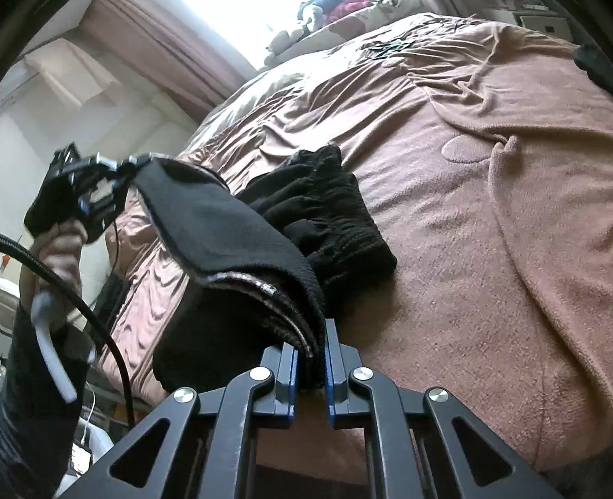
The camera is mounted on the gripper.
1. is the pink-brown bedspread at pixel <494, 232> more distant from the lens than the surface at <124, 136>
No.
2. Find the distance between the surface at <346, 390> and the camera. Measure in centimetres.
7.4 cm.
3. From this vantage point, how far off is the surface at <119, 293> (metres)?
0.663 m.
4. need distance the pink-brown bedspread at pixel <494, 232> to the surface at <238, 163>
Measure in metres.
0.642 m.
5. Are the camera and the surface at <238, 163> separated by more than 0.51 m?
Yes.
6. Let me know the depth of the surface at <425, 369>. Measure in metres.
0.119 m.
